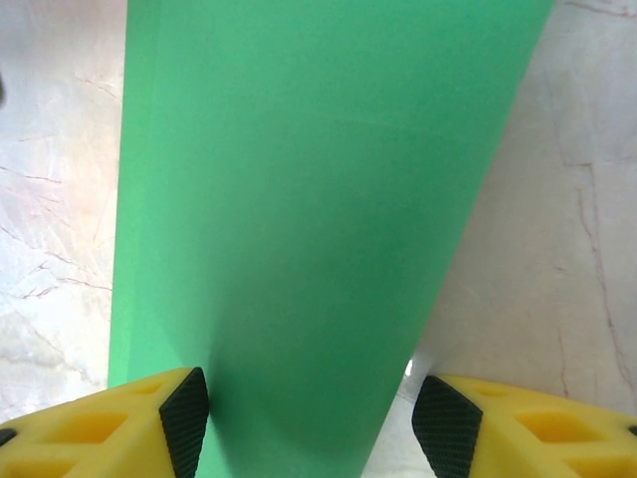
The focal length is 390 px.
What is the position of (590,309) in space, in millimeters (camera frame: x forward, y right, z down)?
(72, 52, 13)

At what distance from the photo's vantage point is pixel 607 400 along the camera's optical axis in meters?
0.075

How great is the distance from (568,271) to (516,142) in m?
0.026

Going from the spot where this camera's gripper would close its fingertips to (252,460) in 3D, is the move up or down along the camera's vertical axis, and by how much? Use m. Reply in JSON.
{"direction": "down", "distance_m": 0.029}

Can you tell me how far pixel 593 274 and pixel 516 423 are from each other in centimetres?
3.1

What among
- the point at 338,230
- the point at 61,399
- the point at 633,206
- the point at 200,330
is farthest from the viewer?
the point at 61,399

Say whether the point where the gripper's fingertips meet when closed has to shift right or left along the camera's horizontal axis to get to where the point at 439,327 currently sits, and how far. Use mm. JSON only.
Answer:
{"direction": "right", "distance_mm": 26}

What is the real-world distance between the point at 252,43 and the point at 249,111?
0.014 m

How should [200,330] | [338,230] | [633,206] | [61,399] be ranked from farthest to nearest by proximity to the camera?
[61,399] → [200,330] → [338,230] → [633,206]

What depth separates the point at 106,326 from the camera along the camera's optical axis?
130 mm

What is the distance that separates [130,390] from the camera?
0.252 feet

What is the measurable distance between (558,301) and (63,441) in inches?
3.63

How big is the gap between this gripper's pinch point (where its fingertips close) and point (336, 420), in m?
0.015

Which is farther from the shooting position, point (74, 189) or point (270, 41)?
point (74, 189)

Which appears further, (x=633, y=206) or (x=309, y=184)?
(x=309, y=184)

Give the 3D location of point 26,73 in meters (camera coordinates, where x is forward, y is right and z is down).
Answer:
(0.117, -0.087, -0.051)

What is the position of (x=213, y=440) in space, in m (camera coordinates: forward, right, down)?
(0.116, -0.030, 0.060)

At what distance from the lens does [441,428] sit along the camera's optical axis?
86mm

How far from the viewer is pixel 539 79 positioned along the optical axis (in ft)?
0.221

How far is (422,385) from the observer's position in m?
0.090

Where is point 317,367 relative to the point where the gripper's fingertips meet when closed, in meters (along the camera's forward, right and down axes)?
(0.006, -0.001, -0.003)

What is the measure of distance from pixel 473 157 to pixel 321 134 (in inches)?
1.22

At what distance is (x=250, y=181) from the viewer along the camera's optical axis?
94 millimetres

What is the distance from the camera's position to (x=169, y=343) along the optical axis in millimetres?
119

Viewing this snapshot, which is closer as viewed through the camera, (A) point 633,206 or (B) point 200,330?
(A) point 633,206

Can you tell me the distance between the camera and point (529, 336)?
0.078 metres

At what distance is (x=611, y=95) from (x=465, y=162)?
0.97 inches
